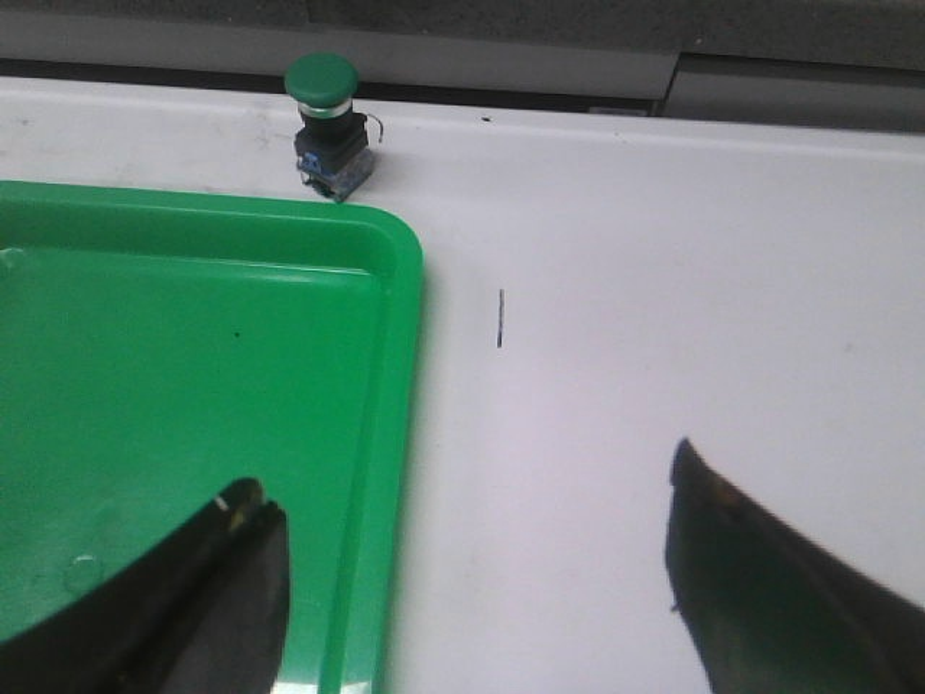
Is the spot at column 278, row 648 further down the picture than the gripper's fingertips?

yes

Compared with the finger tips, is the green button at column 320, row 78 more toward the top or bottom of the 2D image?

top

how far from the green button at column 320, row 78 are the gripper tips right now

around 30.9 cm

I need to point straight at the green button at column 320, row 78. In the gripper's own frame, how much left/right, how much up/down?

7.7 cm to the left, 6.3 cm up

